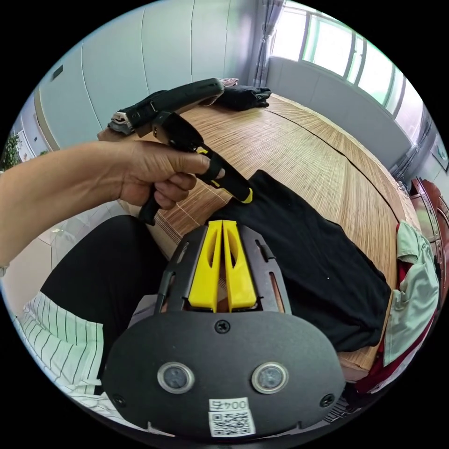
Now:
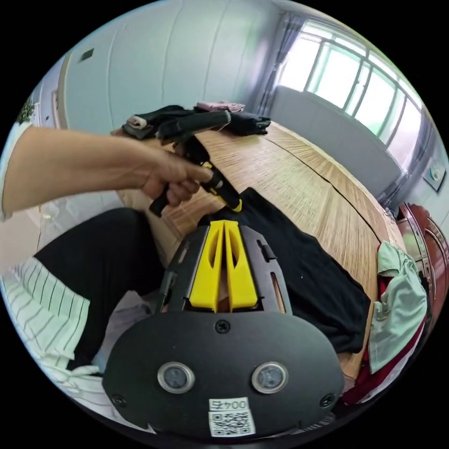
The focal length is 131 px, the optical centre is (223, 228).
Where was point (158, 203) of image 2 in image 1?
[148, 210]
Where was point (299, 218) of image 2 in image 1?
[320, 202]
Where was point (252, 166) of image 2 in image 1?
[258, 143]
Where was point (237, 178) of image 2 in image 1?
[243, 160]
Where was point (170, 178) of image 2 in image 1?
[152, 178]
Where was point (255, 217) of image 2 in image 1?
[270, 208]
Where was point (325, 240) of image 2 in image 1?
[348, 225]
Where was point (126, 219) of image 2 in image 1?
[121, 230]
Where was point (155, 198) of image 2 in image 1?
[142, 205]
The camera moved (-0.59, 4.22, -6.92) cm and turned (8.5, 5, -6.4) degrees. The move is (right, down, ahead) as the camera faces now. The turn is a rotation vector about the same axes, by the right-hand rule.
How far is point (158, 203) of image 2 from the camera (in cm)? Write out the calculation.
In image 1: (148, 210)
Lens distortion: too large to triangulate
Depth ≈ 27.6 cm
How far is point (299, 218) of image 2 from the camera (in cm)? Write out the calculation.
In image 1: (320, 202)
Lens distortion: too large to triangulate
Depth ≈ 47.5 cm
